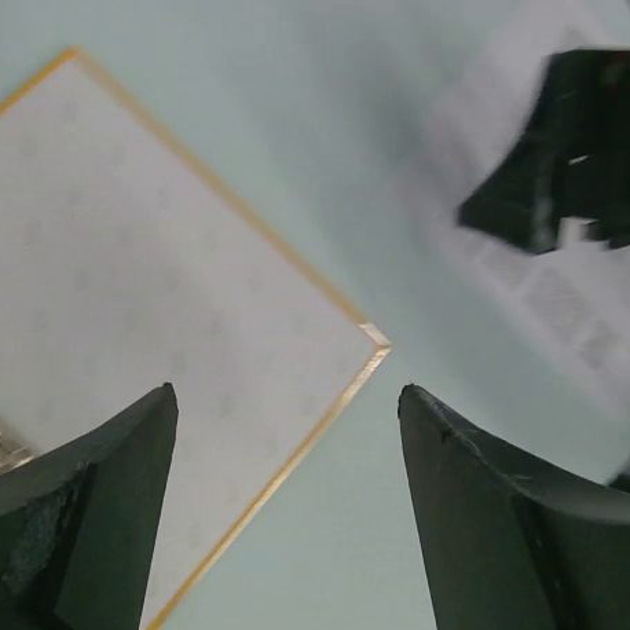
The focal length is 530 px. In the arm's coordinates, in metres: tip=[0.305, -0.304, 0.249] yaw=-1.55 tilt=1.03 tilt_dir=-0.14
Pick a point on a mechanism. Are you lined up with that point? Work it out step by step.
Mechanism: at (619, 150)
Where the gripper would land if it went straight down: (206, 398)
Gap right in the picture ≈ 0.187 m
Gap up in the picture ≈ 0.119 m
Picture right, in the arm's axes = (cos(yaw), sin(yaw)) = (cos(-1.55), sin(-1.55)) = (0.021, -1.000)
Picture up, in the arm's axes = (-sin(yaw), cos(yaw)) = (1.000, 0.021)
Move = gap right × picture right + gap up × picture up = 0.187 × (0.021, -1.000) + 0.119 × (1.000, 0.021) = (0.123, -0.185) m
Target = tip + move = (0.305, -0.304) + (0.123, -0.185) = (0.428, -0.489) m
Distance to move = √(0.123² + (-0.185)²) = 0.222 m
Lined up (within 0.02 m)? 0.222 ≥ 0.02, so no
